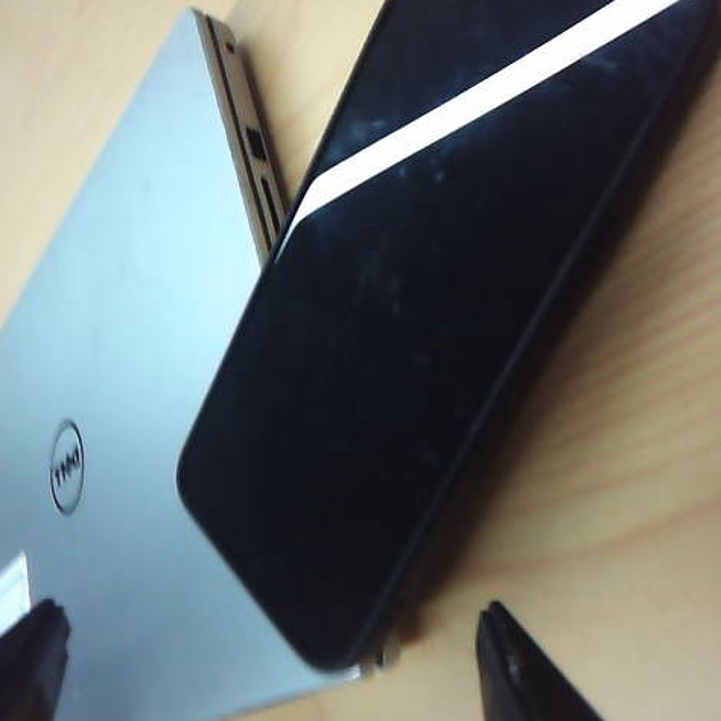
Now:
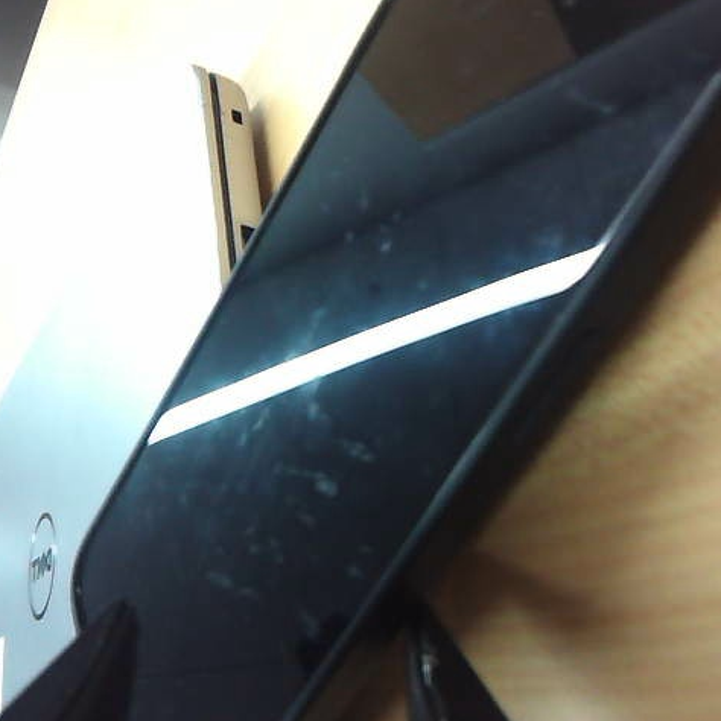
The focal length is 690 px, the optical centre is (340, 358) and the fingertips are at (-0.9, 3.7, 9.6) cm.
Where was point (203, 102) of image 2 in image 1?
[202, 38]
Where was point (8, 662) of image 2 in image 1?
[34, 570]
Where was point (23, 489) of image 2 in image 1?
[30, 417]
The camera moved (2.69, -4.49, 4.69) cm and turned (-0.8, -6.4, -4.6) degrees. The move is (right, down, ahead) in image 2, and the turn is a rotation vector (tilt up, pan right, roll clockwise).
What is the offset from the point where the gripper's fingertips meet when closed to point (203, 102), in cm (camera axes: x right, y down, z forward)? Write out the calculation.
Match in image 1: (202, 38)
Lens distortion: small
Without the rotation = (202, 38) rotated by (0.8, 6.4, 4.6) degrees = (306, 24)
Shift in x = 306 - 203 = 103 px
Pixels from centre = 306 - 340 = -34 px
Depth = (focal length * move right - pixels from centre * move ahead) / shift = (690 * 2.69 - (-34) * 4.69) / 103 = (1856.1 - (-159.46)) / 103 = 2015.56 / 103 = 19.6 cm
Right of the camera = (x - centre x) * depth / focal length = (203 - 340) * 19.6 / 690 = -3.9 cm
Down from the camera = (y - centre y) * depth / focal length = (102 - 358) * 19.6 / 690 = -7.3 cm
From the fingertips = (right, down, depth) - fingertips = (-3.9, -7.3, 19.6) - (-0.9, 3.7, 9.6) = (-3.0, -11.0, 10.0) cm
Would the fingertips close on that exact spot? no
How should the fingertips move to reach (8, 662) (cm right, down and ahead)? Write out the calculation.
Match in image 1: (34, 570)
Lens distortion: small
Without the rotation = (34, 570) rotated by (0.8, 6.4, 4.6) degrees = (109, 530)
Shift in y = 530 - 662 = -132 px
Pixels from centre = 530 - 358 = 172 px
Depth = (focal length * move down - pixels from centre * move ahead) / shift = (690 * (-4.49) - 172 * 4.69) / (-132) = (-3098.1 - 806.68) / (-132) = -3904.78 / (-132) = 29.6 cm
Right of the camera = (x - centre x) * depth / focal length = (8 - 340) * 29.6 / 690 = -14.2 cm
Down from the camera = (y - centre y) * depth / focal length = (662 - 358) * 29.6 / 690 = 13.0 cm
From the fingertips = (right, down, depth) - fingertips = (-14.2, 13.0, 29.6) - (-0.9, 3.7, 9.6) = (-13.3, 9.3, 20.0) cm
Would the fingertips close on that exact spot? no
